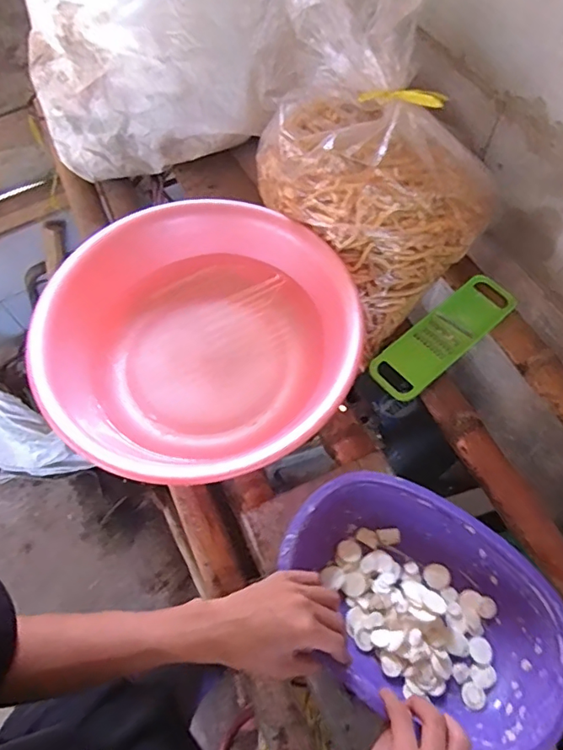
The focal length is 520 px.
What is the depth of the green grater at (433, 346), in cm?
78.0
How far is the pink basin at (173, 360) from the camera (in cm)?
68.9
